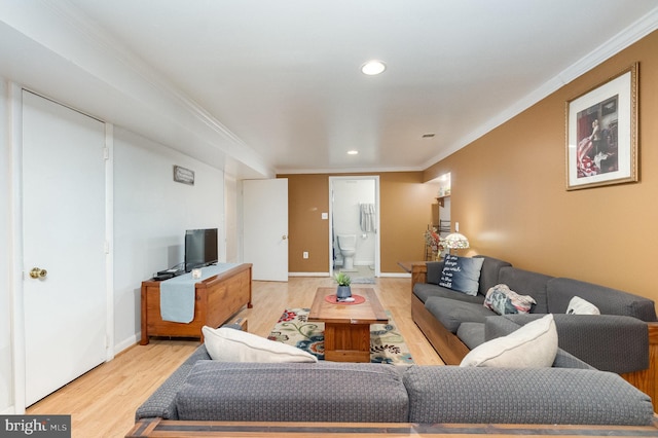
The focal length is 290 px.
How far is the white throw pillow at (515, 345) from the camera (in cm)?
104.8
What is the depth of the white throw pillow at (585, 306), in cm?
173.3
